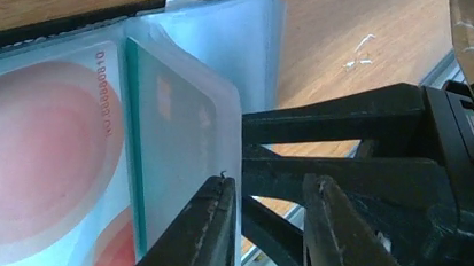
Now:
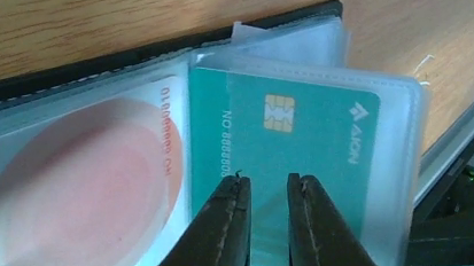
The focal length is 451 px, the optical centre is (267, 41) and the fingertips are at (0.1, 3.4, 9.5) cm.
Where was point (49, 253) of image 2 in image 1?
out of view
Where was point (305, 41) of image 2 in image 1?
[240, 12]
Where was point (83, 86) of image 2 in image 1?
[18, 49]
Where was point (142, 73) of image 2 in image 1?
[77, 38]
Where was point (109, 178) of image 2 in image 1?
[49, 136]
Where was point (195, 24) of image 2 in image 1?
out of view
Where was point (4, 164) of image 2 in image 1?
out of view
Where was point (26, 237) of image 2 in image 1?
out of view
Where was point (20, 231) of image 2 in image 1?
out of view
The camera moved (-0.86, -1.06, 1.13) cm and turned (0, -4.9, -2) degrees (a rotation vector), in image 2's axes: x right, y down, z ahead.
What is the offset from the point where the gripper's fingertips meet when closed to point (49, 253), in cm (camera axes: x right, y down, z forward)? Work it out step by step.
In image 1: out of view, so can't triangulate
Depth by eye ≈ 10.1 cm
Right of the camera = (x - centre x) × depth / focal length = (49 - 267) × 10.1 / 451 = -4.9 cm
Down from the camera = (y - centre y) × depth / focal length = (253 - 41) × 10.1 / 451 = 4.7 cm
From the fingertips = (right, down, depth) - fingertips = (-4.9, 4.7, 10.1) - (0.1, 3.4, 9.5) = (-5.0, 1.3, 0.6) cm
Between the fingers? maybe
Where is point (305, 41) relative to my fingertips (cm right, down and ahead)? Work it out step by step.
In image 1: (240, 12)
Lens distortion: small
Without the rotation = (240, 12) rotated by (0, 4.9, 2) degrees = (280, 12)
Shift in y = 12 - 41 = -29 px
Pixels from centre = 12 - 41 = -29 px
Depth = (focal length × move down - pixels from centre × move ahead) / shift = (451 × (-1.06) - (-29) × 1.13) / (-29) = (-478.06 - (-32.77)) / (-29) = -445.29 / (-29) = 15.4 cm
Right of the camera = (x - centre x) × depth / focal length = (305 - 267) × 15.4 / 451 = 1.3 cm
Down from the camera = (y - centre y) × depth / focal length = (41 - 41) × 15.4 / 451 = 0.0 cm
From the fingertips = (right, down, depth) - fingertips = (1.3, 0.0, 15.4) - (0.1, 3.4, 9.5) = (1.2, -3.4, 5.9) cm
Between the fingers? no
